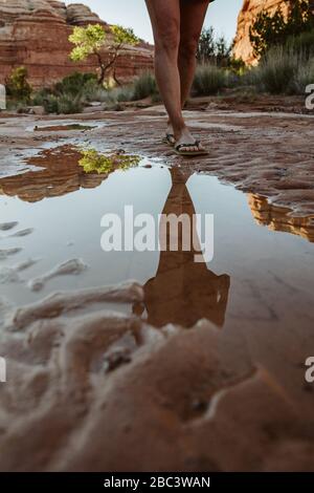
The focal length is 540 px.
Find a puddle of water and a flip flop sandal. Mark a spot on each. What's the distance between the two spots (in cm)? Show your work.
Puddle of water: pixel (64, 128), depth ≈ 384.6 cm
Flip flop sandal: pixel (189, 152), depth ≈ 212.3 cm
Gap in the image plane ≈ 91.2 cm
Depth gap = 384.6 - 212.3 = 172.3 cm
Total distance = sqrt(gap in the image plane^2 + depth gap^2) = sqrt(91.2^2 + 172.3^2) = 194.9 cm
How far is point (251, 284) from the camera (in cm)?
107.7
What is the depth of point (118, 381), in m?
0.893
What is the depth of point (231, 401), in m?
0.865
